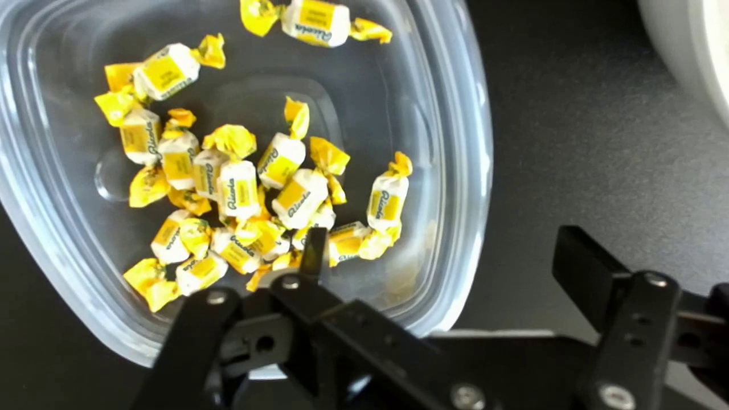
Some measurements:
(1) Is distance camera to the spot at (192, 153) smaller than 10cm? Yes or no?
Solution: no
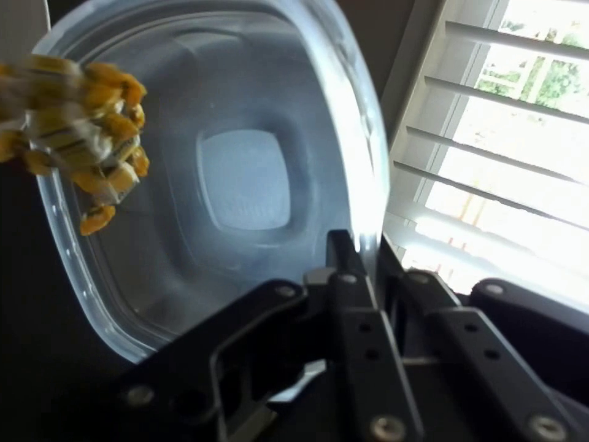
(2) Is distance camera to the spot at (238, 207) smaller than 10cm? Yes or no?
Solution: no
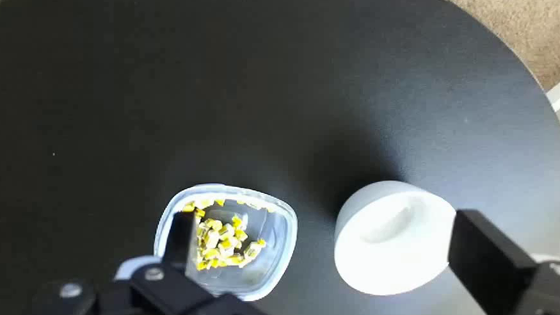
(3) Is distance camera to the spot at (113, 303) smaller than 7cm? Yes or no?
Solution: no
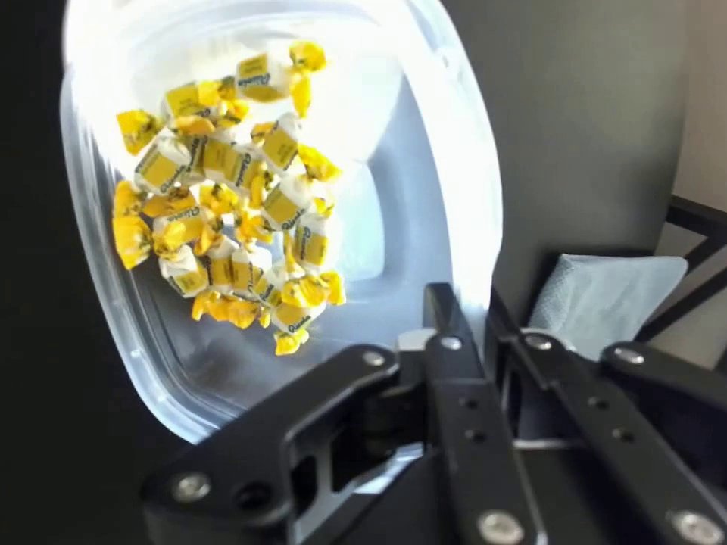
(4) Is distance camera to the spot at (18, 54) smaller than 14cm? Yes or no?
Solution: no
